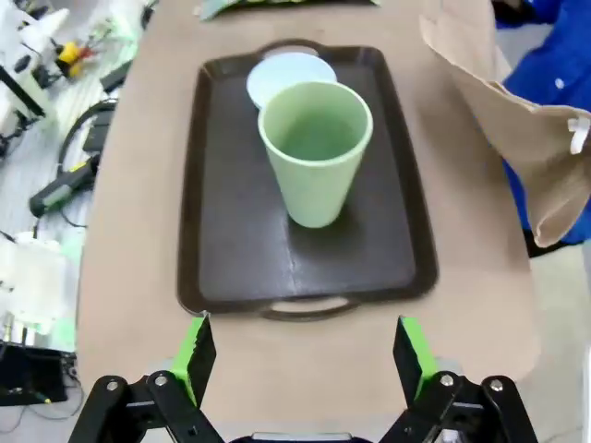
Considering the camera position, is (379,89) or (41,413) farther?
(41,413)

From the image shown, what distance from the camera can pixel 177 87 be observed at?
1.605 feet

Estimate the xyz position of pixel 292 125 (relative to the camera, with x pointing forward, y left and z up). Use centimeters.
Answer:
(30.0, 0.7, 9.7)

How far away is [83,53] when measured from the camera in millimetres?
718

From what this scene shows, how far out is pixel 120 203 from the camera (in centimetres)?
41.8

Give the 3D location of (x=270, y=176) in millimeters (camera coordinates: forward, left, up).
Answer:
(413, 37, 66)

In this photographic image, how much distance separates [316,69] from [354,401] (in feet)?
1.327

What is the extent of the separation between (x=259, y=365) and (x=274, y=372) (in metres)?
0.019

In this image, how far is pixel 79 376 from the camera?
336mm

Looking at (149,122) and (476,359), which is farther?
(149,122)

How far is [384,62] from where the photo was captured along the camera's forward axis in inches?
17.58

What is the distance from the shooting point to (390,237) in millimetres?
379

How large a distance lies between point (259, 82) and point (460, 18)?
26.9 cm

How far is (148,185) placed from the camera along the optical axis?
0.425 meters

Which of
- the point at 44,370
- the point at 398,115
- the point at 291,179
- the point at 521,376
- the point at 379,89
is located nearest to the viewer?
the point at 291,179

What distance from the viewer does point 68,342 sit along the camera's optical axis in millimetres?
476

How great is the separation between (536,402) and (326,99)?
1.481 m
